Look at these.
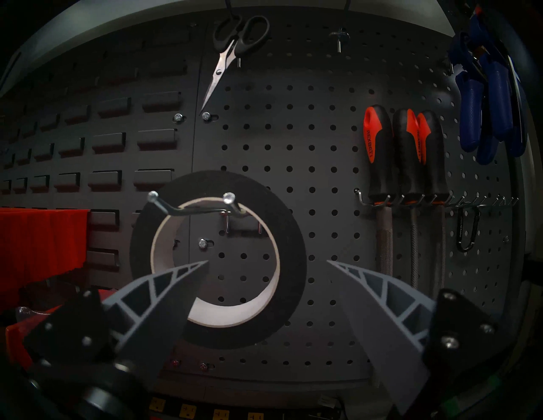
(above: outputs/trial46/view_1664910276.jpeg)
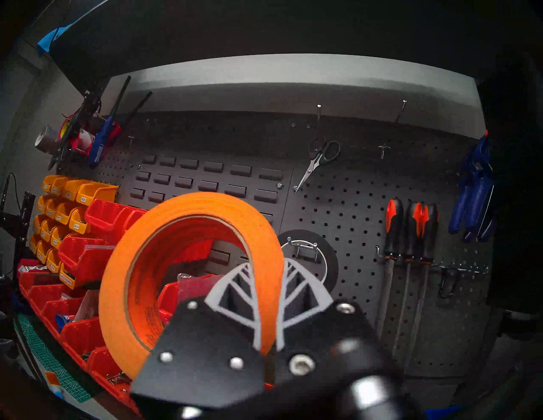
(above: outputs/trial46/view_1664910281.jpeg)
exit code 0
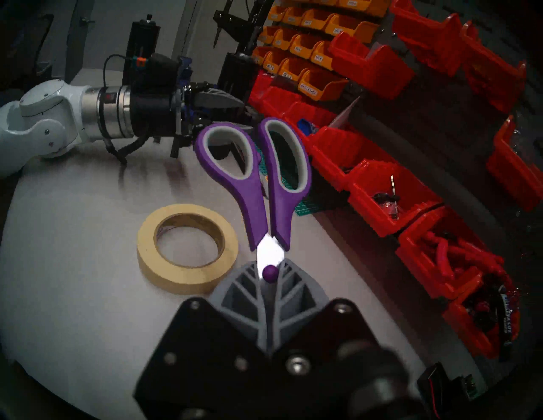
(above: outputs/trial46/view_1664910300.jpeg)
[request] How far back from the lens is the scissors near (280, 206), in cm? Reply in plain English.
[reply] The depth is 12.6 cm.
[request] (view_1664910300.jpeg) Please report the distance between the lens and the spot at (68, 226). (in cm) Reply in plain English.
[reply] The spot at (68, 226) sits about 20.4 cm away.
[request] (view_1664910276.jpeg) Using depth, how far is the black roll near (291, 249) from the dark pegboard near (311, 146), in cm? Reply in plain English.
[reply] approx 15.6 cm
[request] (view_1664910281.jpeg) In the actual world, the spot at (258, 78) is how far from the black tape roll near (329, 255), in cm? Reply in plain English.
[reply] Just about 63.8 cm.
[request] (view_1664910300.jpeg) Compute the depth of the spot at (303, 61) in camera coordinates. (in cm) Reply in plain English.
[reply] Its depth is about 53.4 cm.
